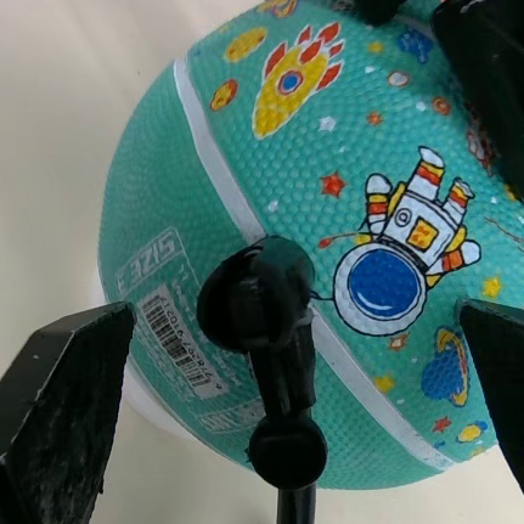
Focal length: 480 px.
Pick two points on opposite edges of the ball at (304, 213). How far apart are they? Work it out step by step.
Actual span ≈ 12.3 cm
Edge pixels: (191, 50), (473, 456)
Span in pixels = sqrt((473 - 191)^2 + (456 - 50)^2) = 494 px
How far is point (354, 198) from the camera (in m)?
0.096
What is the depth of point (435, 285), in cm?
9.9
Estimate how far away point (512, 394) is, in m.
0.082
